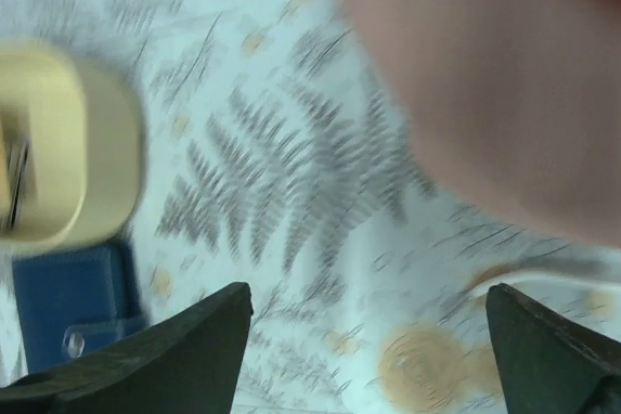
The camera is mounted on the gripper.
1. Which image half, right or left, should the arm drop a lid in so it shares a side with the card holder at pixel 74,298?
Left.
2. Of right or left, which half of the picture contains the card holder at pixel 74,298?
Left.
